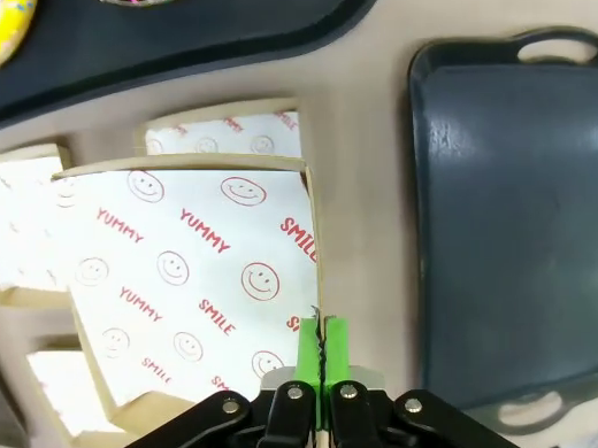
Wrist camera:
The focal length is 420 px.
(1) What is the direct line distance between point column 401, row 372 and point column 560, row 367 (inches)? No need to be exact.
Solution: The segment joining point column 401, row 372 and point column 560, row 367 has a length of 8in.
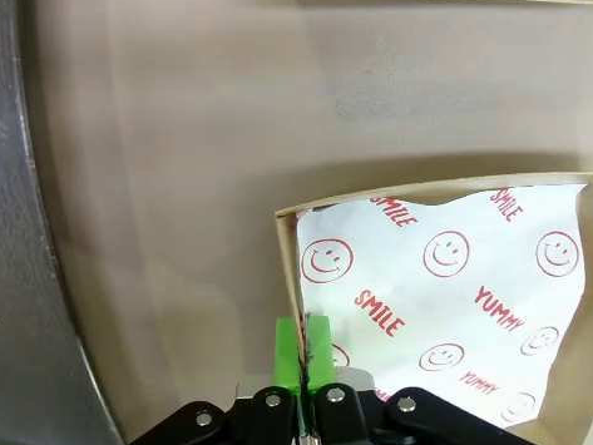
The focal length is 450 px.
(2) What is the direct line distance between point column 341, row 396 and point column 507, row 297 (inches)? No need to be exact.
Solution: The segment joining point column 341, row 396 and point column 507, row 297 has a length of 4in.
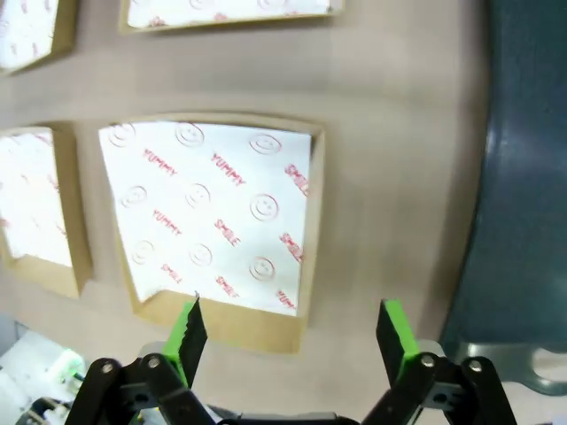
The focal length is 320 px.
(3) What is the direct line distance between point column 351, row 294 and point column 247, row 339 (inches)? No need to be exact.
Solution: The segment joining point column 351, row 294 and point column 247, row 339 has a length of 3in.
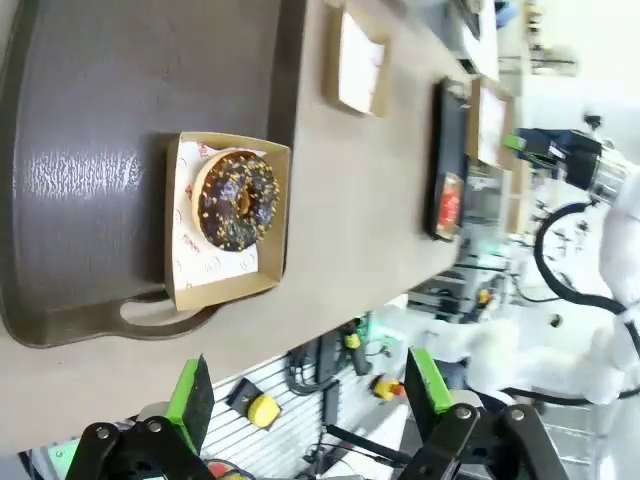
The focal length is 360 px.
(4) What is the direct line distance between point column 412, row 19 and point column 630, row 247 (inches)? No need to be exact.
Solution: The segment joining point column 412, row 19 and point column 630, row 247 has a length of 23in.
